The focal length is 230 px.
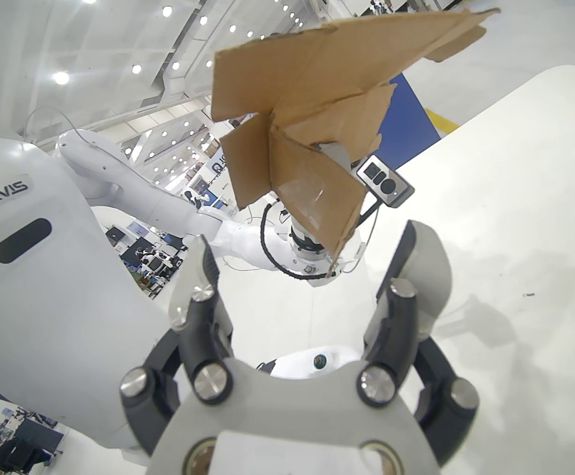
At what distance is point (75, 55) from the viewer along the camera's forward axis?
3.303 metres

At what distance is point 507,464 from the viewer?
0.186m

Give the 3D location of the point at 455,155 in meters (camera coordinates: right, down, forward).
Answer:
(0.402, -0.192, 0.514)

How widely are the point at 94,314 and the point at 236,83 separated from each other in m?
0.360

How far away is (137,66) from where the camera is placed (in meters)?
4.361

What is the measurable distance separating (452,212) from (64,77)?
5681mm

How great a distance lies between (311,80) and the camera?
0.373 ft

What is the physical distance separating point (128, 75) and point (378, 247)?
20.177 ft

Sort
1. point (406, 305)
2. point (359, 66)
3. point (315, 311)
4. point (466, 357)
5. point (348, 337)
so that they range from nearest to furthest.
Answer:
point (406, 305)
point (359, 66)
point (466, 357)
point (348, 337)
point (315, 311)

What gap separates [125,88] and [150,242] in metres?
3.312

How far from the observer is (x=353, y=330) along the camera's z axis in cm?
129.2

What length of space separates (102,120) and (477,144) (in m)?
6.393

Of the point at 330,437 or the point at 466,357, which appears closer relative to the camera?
the point at 330,437

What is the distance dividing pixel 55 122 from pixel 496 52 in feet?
21.263

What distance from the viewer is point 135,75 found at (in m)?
4.483

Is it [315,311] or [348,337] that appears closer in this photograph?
[348,337]

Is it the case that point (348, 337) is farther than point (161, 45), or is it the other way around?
point (161, 45)

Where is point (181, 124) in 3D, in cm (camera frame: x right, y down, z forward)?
(-267.4, -290.3, 574.1)

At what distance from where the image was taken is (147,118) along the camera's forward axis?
5229 mm

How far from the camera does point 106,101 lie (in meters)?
4.447

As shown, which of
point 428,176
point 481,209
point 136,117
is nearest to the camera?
point 481,209

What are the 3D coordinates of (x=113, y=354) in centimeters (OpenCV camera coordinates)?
(-23.9, 16.2, 30.9)

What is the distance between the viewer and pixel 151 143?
216.62 inches
